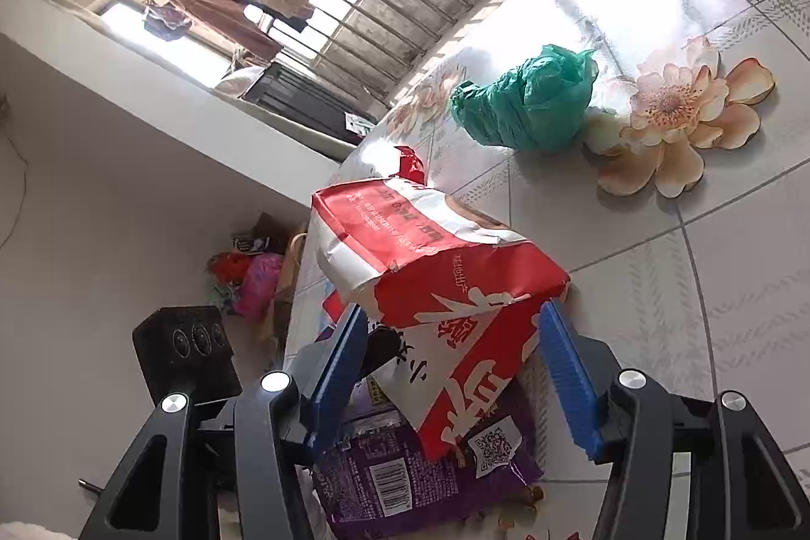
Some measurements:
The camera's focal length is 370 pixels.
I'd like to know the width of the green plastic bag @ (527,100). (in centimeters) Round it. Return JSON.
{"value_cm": 5}
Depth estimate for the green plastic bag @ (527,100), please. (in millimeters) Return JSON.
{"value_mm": 194}
